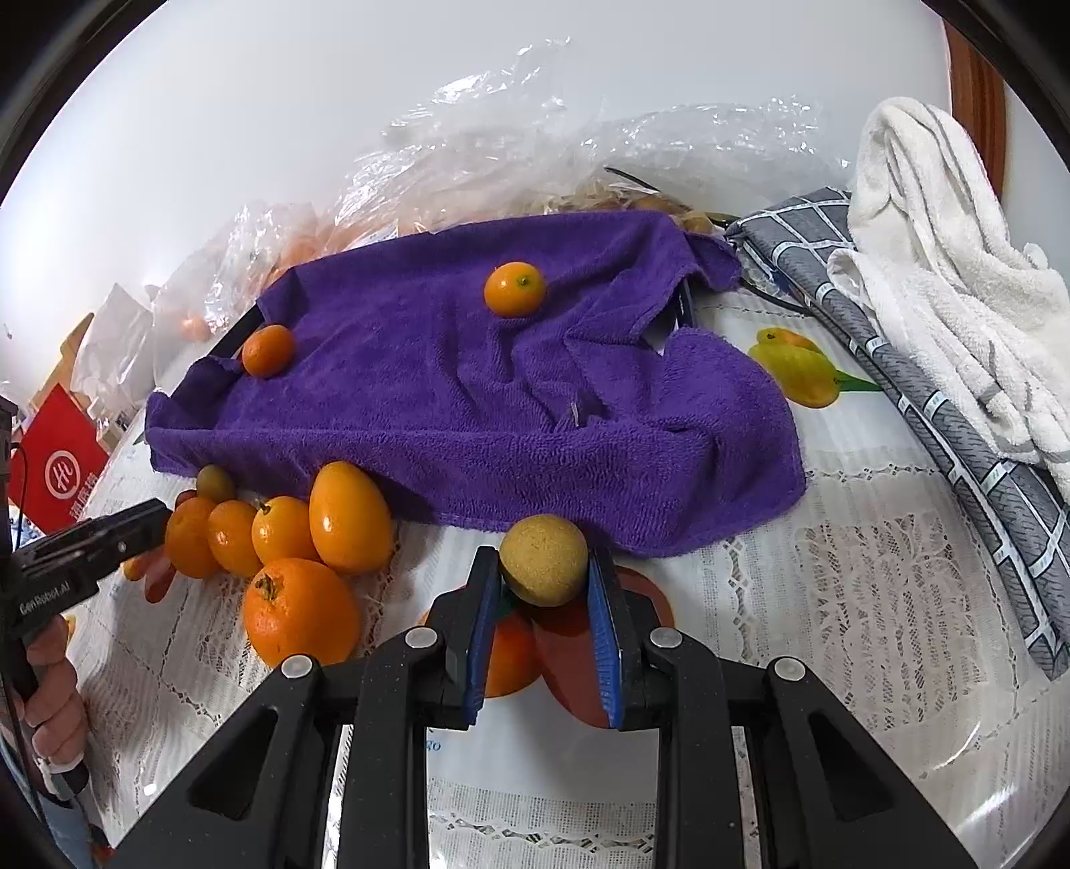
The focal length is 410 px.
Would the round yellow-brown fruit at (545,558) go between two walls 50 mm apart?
Yes
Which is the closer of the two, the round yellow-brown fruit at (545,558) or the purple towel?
Pretty sure it's the round yellow-brown fruit.
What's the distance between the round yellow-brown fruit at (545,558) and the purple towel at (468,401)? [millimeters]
Approximately 92 mm.
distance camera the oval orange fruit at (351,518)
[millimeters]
Depth: 125 mm.
